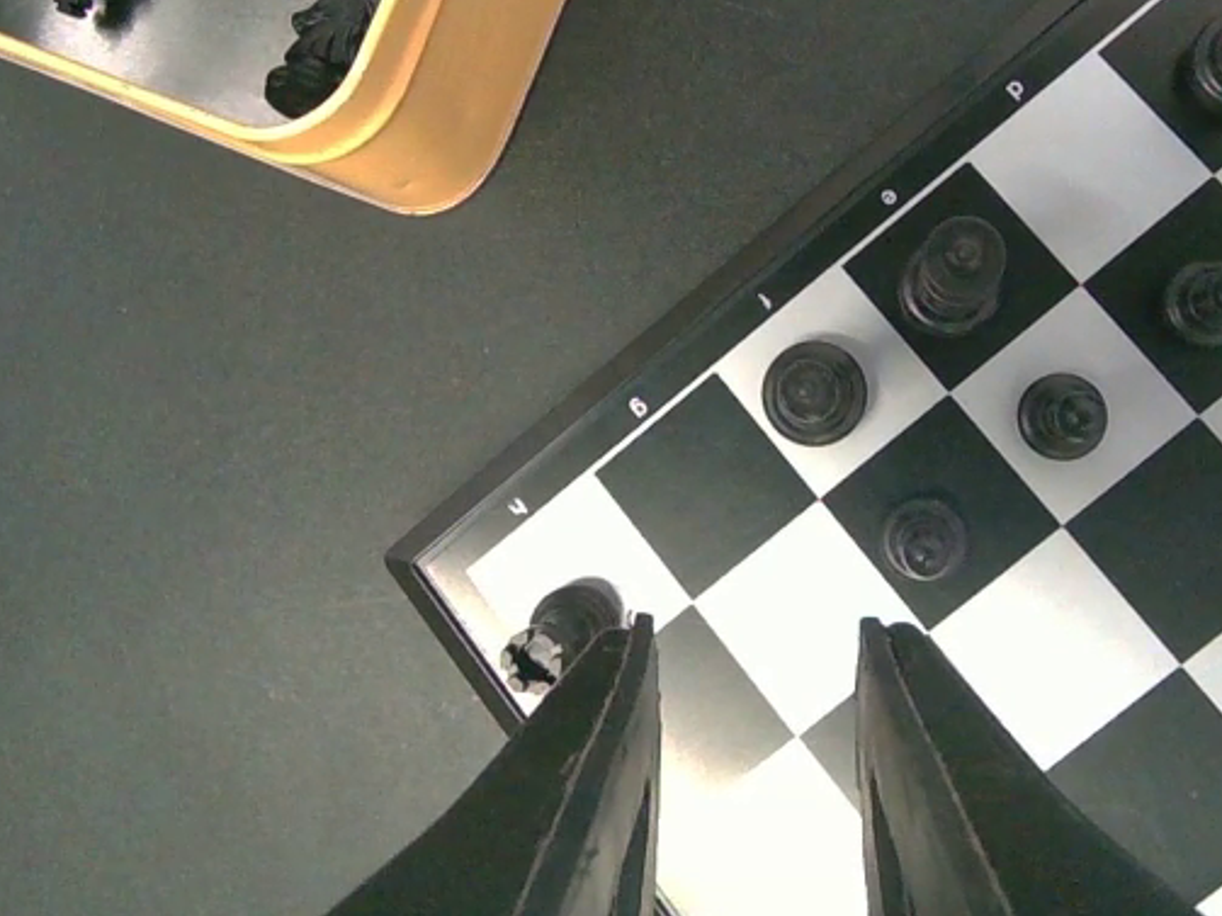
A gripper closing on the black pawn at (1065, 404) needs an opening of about 0.015 m.
